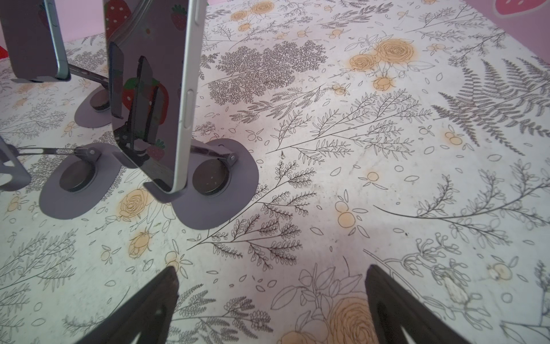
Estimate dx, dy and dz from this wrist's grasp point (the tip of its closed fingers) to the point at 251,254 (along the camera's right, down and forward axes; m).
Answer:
(-0.014, 0.012, 0.053)

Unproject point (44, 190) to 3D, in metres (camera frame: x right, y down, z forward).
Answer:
(-0.242, 0.024, 0.205)

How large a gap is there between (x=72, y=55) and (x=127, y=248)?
15.11 inches

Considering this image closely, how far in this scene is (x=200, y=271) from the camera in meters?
0.146

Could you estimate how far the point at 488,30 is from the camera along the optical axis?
8.74 inches

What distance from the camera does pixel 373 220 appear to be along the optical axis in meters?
0.145

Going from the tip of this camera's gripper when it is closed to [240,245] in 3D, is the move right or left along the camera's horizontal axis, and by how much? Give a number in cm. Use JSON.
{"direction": "left", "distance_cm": 2.3}

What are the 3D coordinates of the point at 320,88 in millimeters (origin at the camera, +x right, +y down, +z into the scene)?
(55, -82, 217)

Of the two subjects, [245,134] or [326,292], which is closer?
[326,292]

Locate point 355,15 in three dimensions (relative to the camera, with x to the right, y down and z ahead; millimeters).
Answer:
(119, -201, 274)

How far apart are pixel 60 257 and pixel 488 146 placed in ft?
1.226

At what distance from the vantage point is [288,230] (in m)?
0.151

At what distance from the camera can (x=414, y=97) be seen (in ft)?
0.632

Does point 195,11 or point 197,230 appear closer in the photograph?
point 195,11

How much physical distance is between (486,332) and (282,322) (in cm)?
11.6

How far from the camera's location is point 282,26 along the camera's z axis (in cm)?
28.7

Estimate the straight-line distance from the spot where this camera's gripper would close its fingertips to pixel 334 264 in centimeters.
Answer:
6.3

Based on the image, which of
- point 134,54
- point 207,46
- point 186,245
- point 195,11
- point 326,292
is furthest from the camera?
point 207,46

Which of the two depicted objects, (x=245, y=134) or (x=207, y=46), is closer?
(x=245, y=134)

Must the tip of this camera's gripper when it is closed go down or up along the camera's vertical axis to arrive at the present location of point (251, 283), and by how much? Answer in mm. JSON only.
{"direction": "down", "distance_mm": 28}

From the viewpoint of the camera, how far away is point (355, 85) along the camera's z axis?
21.1cm

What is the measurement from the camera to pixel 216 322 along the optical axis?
0.427ft

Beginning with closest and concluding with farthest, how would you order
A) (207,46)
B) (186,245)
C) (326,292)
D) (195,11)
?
(195,11)
(326,292)
(186,245)
(207,46)

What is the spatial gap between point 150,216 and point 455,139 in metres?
0.275

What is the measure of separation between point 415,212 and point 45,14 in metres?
0.353

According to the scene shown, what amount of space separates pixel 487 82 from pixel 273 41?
0.792 feet

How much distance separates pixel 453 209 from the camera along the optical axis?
141 mm
